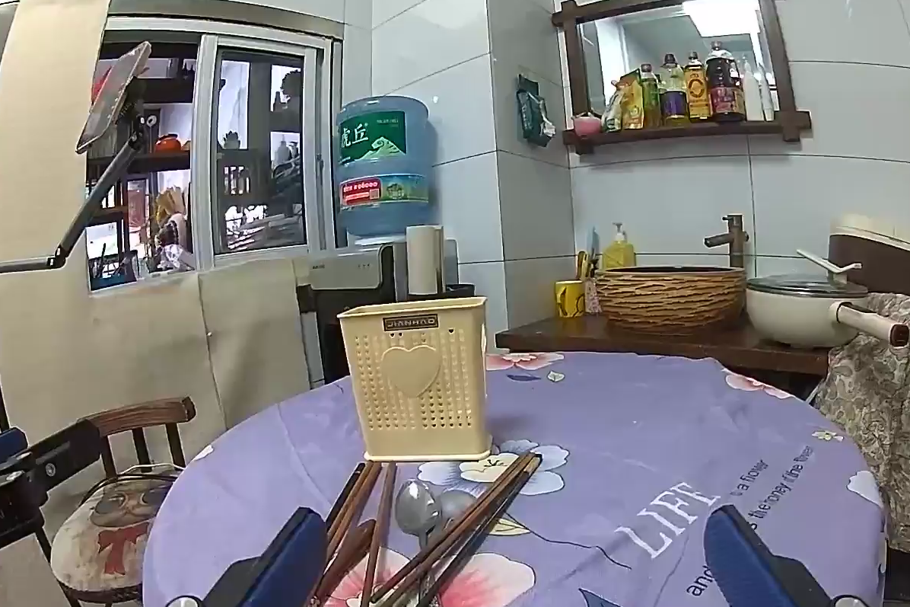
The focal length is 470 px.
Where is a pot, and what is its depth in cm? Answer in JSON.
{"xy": [799, 309], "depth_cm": 77.2}
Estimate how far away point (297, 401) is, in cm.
67.7
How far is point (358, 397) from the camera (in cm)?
45.7
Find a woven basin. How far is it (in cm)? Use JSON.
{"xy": [659, 299], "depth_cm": 97.7}
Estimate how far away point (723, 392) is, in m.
0.581
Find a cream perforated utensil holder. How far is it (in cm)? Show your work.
Position in the image: (414, 354)
Edge pixels: (352, 385), (485, 377)
Apparent size = √((485 - 352)² + (385 - 377)²) = 133 px
Real size ≈ 13.5 cm
Distance = focal length × real size / apparent size = 470 × 13.5 / 133 = 47.7 cm
